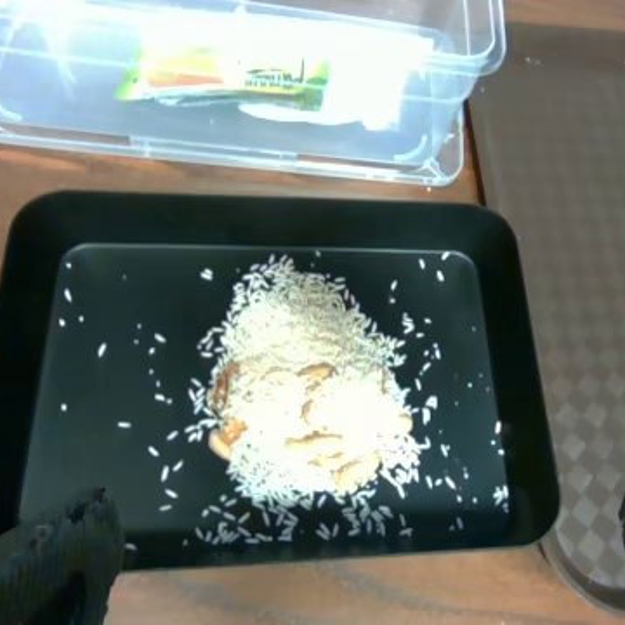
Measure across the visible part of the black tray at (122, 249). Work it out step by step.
Actual size ~ 18.8 cm
Edges: (252, 561), (263, 199)
Apparent size = sqrt((263 - 252)**2 + (561 - 199)**2) = 362 px
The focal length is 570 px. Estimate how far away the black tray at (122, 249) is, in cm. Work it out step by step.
Depth = focal length * actual size / apparent size = 570 * 18.8 / 362 = 29.6 cm
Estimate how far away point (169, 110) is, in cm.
33.0
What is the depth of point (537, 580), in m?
0.291
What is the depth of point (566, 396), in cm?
33.3
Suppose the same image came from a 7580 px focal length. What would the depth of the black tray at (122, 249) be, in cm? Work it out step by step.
Depth = focal length * actual size / apparent size = 7580 * 18.8 / 362 = 393.7 cm
